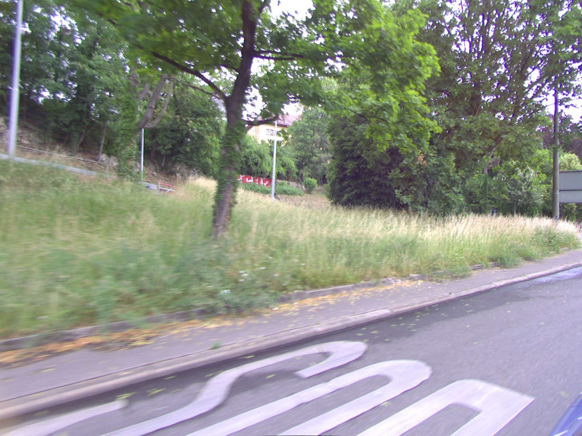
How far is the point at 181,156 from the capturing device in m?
43.9

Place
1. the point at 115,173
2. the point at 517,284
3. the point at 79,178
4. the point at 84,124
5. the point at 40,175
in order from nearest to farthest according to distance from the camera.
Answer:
the point at 517,284, the point at 40,175, the point at 79,178, the point at 115,173, the point at 84,124

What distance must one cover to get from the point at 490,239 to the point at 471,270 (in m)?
2.55

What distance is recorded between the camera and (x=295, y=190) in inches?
2401

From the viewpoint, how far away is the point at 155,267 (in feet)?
17.3

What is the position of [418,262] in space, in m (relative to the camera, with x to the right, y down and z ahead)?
(3.20, 1.08, 8.97)

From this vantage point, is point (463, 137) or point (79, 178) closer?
point (463, 137)

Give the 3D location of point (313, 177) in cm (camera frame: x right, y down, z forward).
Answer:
(402, -695, 6327)

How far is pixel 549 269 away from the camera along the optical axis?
1044 cm

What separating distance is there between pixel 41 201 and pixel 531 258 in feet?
55.5

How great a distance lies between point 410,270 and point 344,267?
218 cm

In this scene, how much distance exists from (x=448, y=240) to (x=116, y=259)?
8628 millimetres

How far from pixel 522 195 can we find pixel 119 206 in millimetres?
51846

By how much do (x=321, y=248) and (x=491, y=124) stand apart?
36.8 ft

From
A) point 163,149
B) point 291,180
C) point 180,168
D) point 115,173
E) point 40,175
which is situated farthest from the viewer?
point 291,180

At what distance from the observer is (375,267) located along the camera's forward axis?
7.93 metres

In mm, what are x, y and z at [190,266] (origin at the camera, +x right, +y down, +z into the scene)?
(-1473, 693, 5382)

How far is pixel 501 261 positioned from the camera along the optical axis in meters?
11.1

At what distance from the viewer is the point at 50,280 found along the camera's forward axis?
4.94m

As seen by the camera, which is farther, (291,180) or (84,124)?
(291,180)

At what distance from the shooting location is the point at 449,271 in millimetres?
8441

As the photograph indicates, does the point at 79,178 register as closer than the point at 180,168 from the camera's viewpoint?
Yes

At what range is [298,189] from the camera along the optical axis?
61.9m
